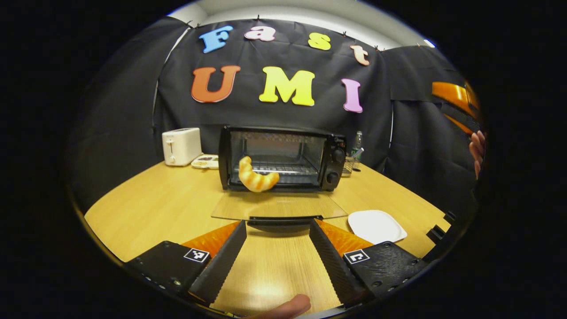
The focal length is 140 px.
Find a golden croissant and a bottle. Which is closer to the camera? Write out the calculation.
Golden croissant: pixel (257, 176), depth ~ 32.0 cm
Bottle: pixel (358, 142), depth ~ 62.1 cm
Compare the depths: 32.0 < 62.1
Closer to the camera: golden croissant
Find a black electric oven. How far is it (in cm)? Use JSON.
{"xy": [336, 154], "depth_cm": 33.5}
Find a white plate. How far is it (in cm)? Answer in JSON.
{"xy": [376, 226], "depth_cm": 22.4}
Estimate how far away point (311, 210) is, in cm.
29.6
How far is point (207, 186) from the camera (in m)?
0.356
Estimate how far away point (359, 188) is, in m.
0.414
